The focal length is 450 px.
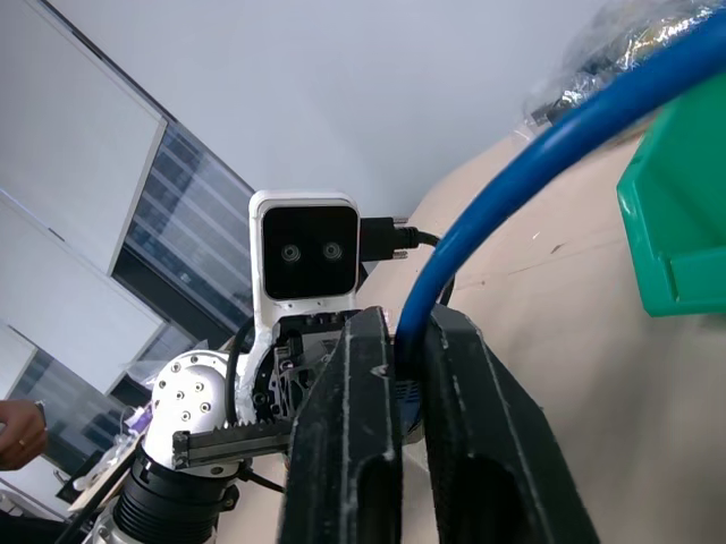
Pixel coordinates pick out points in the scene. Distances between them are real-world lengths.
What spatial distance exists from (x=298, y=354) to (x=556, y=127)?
5.56 inches

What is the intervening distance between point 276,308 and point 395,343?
0.119 metres

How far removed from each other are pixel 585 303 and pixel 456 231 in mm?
254

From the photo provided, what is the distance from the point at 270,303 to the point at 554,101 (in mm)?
359

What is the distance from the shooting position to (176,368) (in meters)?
0.254

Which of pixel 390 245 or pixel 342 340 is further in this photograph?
pixel 390 245

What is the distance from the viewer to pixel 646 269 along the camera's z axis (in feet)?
0.676

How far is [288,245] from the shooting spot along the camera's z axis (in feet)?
0.621

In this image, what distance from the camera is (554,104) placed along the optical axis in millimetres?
417

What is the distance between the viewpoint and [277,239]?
187 millimetres

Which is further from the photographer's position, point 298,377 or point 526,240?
point 526,240

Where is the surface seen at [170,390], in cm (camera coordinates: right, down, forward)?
(-10.6, 6.6, 25.0)

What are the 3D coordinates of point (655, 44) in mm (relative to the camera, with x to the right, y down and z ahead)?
(222, -172, 336)

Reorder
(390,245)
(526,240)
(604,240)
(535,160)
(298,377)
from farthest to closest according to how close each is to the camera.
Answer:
(526,240) > (604,240) > (390,245) > (298,377) > (535,160)

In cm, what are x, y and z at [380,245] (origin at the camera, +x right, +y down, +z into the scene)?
(1.0, -1.3, 21.0)

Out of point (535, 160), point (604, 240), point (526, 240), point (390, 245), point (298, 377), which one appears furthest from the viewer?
point (526, 240)

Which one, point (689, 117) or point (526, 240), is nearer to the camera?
point (689, 117)

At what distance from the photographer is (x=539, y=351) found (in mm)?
287

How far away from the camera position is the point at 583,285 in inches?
11.84

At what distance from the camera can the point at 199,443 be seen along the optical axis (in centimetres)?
15.8

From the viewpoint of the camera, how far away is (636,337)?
234 millimetres

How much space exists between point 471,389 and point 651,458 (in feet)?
0.556

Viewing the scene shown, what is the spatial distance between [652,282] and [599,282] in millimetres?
88
